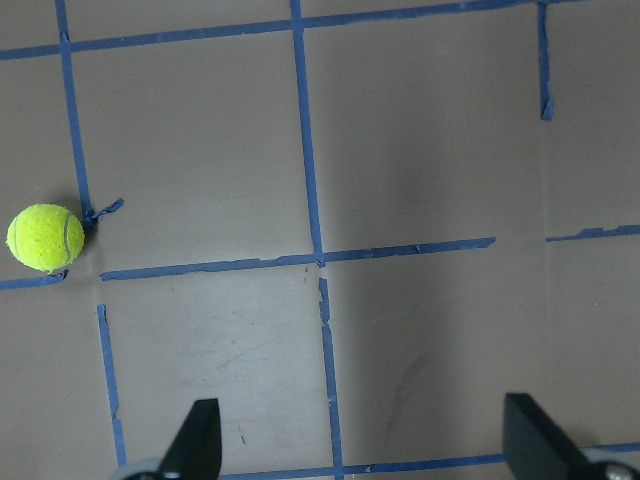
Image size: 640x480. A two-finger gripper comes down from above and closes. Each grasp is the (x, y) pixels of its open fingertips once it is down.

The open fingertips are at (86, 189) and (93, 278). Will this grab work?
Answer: No

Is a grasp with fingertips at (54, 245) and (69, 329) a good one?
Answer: No

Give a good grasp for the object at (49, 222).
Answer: [[41, 193], [60, 279]]

